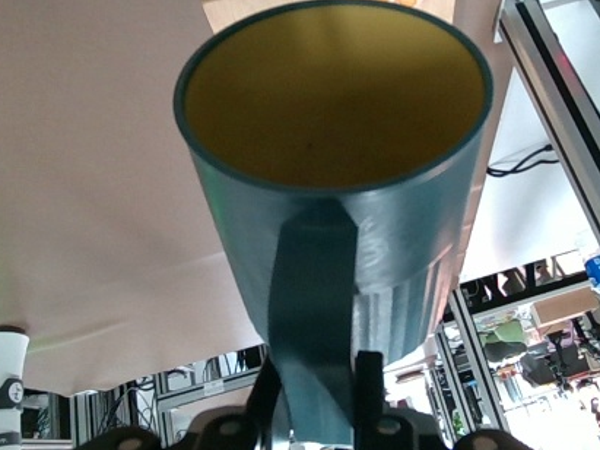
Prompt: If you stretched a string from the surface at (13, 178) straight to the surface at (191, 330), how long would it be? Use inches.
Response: around 32.7 inches

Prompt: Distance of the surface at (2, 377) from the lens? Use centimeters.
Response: around 112.4 centimeters

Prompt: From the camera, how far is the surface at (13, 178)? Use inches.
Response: around 27.6 inches

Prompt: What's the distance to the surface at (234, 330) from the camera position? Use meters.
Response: around 1.567 meters

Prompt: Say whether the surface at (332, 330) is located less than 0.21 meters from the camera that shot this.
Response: yes

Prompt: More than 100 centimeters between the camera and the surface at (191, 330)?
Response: yes

